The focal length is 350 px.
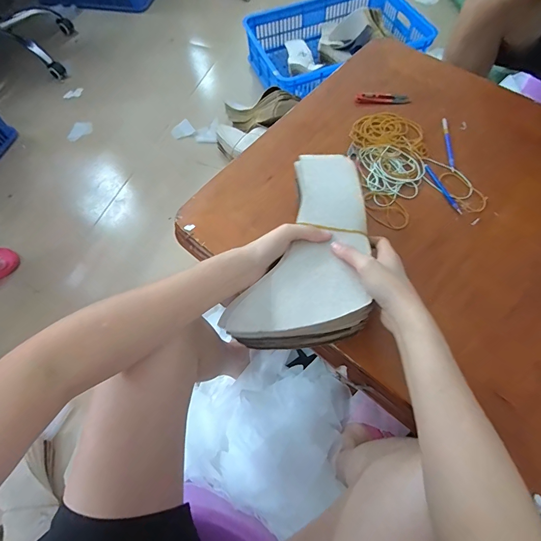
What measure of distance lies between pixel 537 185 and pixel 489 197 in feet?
0.269

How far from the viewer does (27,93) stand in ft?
4.576

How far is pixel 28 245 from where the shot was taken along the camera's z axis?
1097mm

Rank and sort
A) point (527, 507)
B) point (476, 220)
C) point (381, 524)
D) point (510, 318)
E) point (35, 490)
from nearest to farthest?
1. point (527, 507)
2. point (381, 524)
3. point (510, 318)
4. point (476, 220)
5. point (35, 490)

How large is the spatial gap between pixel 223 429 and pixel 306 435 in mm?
190

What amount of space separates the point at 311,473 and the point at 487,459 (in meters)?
0.410

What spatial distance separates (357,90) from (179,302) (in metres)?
0.553

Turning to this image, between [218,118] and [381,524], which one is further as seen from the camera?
[218,118]

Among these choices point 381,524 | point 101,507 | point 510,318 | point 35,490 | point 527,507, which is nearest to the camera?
point 527,507

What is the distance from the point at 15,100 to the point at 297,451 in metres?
1.645

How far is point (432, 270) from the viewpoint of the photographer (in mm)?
506

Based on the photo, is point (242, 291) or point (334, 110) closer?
point (242, 291)

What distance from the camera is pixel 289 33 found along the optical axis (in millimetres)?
1373

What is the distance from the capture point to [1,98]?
1.392m

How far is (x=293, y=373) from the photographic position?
734 mm

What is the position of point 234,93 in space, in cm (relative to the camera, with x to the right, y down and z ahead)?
(-15.4, -74.5, 147.2)

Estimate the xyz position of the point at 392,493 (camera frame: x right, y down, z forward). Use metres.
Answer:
(0.118, 0.216, 0.338)

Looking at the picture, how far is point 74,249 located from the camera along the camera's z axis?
108.5 centimetres

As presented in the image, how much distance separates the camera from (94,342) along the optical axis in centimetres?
31.6

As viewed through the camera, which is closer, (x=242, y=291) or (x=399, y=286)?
(x=399, y=286)

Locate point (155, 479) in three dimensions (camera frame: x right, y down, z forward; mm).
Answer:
(-148, 269, 450)

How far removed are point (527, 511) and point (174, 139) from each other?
1274mm

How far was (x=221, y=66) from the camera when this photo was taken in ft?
4.632
